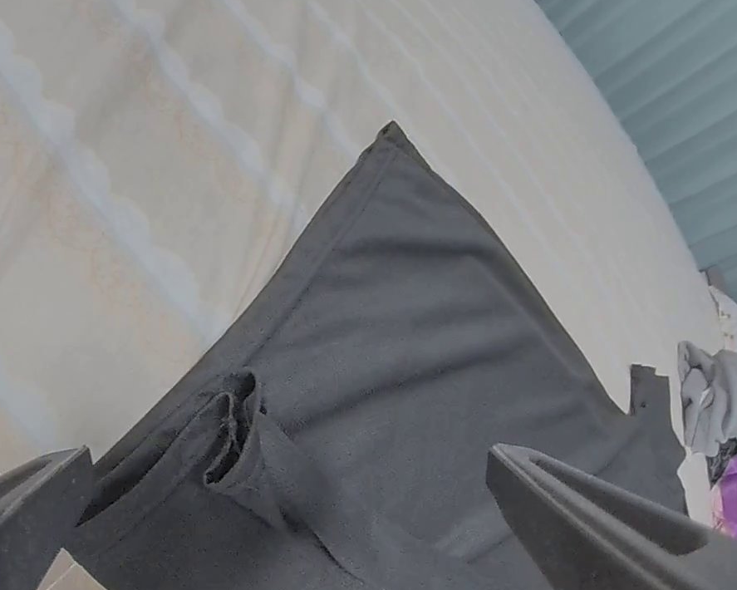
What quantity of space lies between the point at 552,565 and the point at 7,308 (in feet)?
0.575

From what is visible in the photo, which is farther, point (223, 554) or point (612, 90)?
point (612, 90)

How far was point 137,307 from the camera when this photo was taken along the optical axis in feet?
0.498

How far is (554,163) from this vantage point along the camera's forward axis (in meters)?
0.528

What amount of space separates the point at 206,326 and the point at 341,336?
0.067 m

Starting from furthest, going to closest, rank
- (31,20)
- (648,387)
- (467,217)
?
(648,387)
(467,217)
(31,20)

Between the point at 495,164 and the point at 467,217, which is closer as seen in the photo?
the point at 467,217

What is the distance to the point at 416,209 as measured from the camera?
275mm

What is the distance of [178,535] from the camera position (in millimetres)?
135

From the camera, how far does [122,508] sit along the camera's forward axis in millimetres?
126

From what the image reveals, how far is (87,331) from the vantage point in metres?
0.137

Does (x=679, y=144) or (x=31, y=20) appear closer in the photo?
(x=31, y=20)

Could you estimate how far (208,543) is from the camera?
142 millimetres

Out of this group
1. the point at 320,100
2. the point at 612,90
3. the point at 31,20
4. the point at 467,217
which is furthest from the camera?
the point at 612,90

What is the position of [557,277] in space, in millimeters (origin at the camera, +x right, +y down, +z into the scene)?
(182, -14, 410)

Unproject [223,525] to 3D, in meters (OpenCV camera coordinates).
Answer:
(-0.051, 0.088, 0.148)

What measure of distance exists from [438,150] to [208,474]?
28.6 centimetres

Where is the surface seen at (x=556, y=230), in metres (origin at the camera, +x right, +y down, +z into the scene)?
(0.202, -0.065, 0.449)

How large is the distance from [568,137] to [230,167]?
1.977 feet

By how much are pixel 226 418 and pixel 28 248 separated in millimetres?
100

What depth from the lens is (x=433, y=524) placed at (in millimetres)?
213

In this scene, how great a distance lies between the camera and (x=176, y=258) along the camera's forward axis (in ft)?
0.551

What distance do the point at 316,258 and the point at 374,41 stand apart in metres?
0.231
